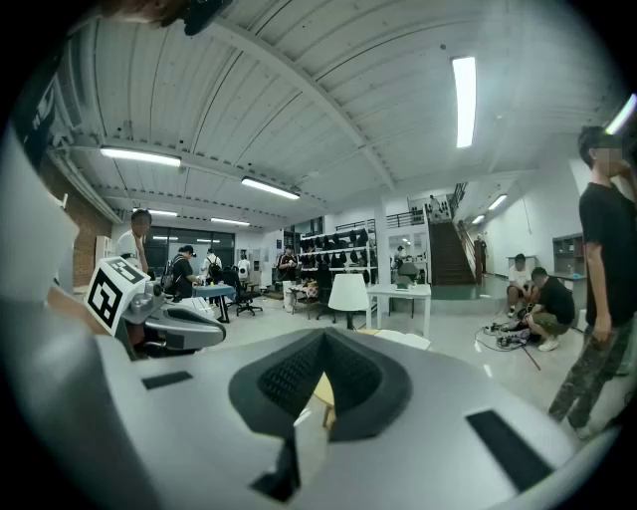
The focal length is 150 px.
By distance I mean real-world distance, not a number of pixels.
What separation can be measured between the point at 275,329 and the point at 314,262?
187.6 cm

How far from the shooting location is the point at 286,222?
17.209 feet

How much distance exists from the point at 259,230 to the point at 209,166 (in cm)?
365.6

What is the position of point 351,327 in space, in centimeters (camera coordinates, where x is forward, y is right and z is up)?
(77.1, 15.7, -41.2)

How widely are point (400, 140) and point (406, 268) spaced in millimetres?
2601

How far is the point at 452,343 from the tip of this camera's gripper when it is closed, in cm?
252.0

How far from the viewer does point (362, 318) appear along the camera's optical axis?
9.414ft

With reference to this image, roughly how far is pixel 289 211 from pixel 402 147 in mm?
3755

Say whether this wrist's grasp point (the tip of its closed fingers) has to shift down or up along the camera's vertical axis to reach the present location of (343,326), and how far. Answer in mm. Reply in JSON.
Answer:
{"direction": "down", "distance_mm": 1275}

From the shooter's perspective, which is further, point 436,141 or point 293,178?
point 293,178

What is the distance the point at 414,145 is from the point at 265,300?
5473 millimetres

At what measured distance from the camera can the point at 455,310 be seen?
8.026 feet

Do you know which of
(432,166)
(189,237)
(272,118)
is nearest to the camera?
(272,118)

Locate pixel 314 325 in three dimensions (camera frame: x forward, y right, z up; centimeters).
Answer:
(269.7, -17.9, -138.7)

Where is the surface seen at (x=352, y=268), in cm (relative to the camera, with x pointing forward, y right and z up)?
(317.5, 63.2, -34.1)

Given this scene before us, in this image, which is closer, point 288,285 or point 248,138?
point 248,138

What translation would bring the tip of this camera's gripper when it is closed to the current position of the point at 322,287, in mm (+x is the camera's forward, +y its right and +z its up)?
(2915, -1, -659)

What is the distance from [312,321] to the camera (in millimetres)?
2889

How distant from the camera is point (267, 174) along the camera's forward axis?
2722 mm

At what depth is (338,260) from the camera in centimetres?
342.3

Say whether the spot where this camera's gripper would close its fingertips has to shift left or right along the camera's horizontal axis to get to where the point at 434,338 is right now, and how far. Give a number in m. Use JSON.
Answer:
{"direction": "right", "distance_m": 1.627}

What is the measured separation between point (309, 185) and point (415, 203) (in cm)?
712.0

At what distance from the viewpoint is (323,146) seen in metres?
2.103

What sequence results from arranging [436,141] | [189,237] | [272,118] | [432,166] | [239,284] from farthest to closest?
[189,237], [239,284], [432,166], [436,141], [272,118]

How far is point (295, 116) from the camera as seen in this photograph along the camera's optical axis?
1.490 metres

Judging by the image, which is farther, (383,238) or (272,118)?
(383,238)

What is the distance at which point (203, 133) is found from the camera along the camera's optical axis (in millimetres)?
1435
